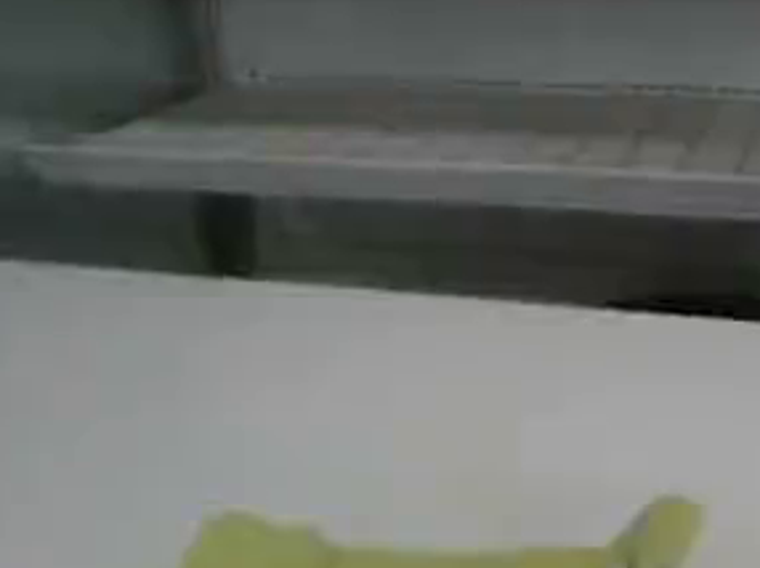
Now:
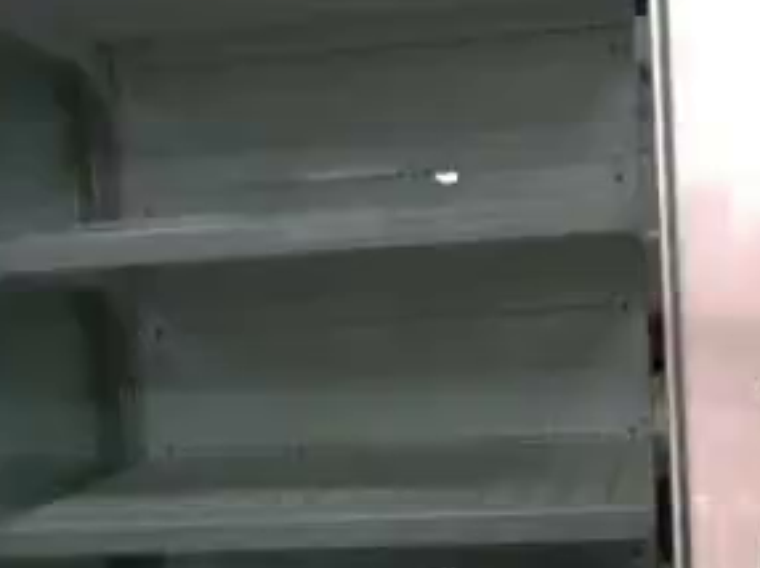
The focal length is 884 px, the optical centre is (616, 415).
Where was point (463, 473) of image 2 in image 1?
[610, 126]
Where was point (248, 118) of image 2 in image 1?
out of view
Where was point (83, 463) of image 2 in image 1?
[156, 82]
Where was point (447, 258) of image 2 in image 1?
out of view
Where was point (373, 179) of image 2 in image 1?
out of view
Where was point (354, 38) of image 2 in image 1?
out of view
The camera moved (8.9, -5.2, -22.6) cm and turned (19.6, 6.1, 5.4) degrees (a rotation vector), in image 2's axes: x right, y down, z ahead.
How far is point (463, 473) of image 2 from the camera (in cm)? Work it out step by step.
Same point in image 1: (610, 126)
Lens distortion: small
Without the rotation = (610, 126) rotated by (-19.6, -6.1, -5.4) degrees = (505, 443)
Disparity in x = 505 - 463 = 42 px
Pixels from centre = 505 - 616 = -111 px
Depth = (focal length * move right - pixels from centre * move ahead) / disparity = (884 * 8.9 - (-111) * (-22.6)) / 42 = (7867.6 - 2508.6) / 42 = 5359 / 42 = 127.6 cm
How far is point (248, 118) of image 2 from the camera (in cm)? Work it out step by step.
Same point in image 1: out of view, so can't triangulate
Depth by eye: about 141.0 cm
